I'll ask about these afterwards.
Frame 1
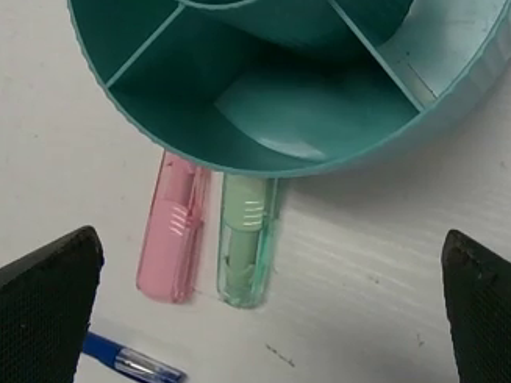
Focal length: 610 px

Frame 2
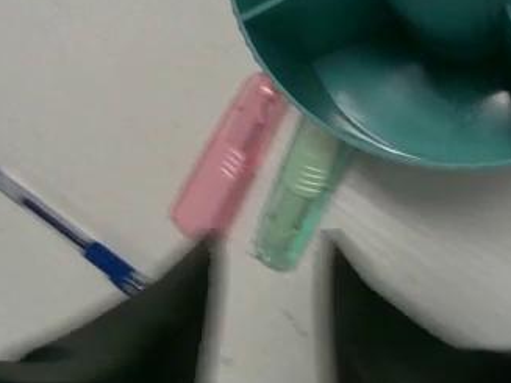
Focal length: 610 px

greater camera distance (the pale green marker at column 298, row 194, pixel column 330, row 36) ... pale green marker at column 298, row 194
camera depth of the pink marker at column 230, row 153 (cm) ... 28.8
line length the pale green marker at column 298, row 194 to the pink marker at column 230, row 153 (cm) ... 3.9
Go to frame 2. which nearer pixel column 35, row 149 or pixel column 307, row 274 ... pixel column 307, row 274
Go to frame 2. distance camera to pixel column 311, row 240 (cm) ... 28.2
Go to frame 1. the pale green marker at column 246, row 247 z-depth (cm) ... 27.8
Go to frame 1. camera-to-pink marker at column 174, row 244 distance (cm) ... 29.5
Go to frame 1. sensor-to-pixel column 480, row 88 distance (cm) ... 18.8
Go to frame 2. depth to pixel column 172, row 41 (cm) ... 30.9
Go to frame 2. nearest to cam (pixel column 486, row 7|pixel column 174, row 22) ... pixel column 486, row 7
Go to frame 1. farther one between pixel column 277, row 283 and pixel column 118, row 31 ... pixel column 277, row 283
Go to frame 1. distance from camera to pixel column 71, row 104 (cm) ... 32.8
